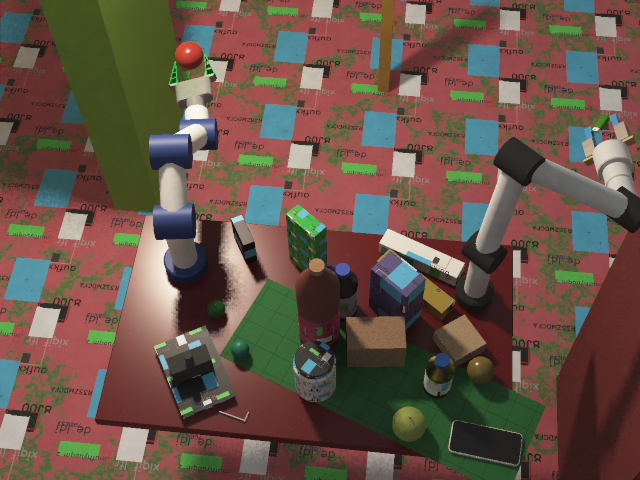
How far into the scene is the box located at (375, 341), counting from the camera? ~6 ft
Quick one: depth of point (5, 365)? ~9 ft
How far does the box located at (375, 341) sit from the ball located at (240, 349)? ~1 ft
